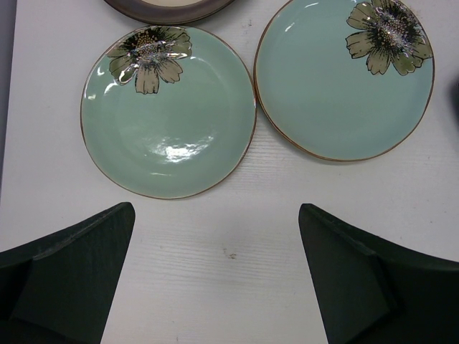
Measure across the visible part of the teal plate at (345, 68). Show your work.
Actual span ≈ 19.3 cm
Edge pixels: (255, 80), (432, 80)
Apparent span = 432 − 255 = 177 px
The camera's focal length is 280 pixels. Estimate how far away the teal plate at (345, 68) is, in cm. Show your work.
Distance from the camera = focal length × actual span ÷ apparent span = 280 × 19.3 ÷ 177 = 30.5 cm
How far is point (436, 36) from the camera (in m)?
0.322
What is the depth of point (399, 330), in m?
0.068
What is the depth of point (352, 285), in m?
0.088
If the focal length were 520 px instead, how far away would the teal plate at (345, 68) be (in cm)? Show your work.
Distance from the camera = focal length × actual span ÷ apparent span = 520 × 19.3 ÷ 177 = 56.7 cm
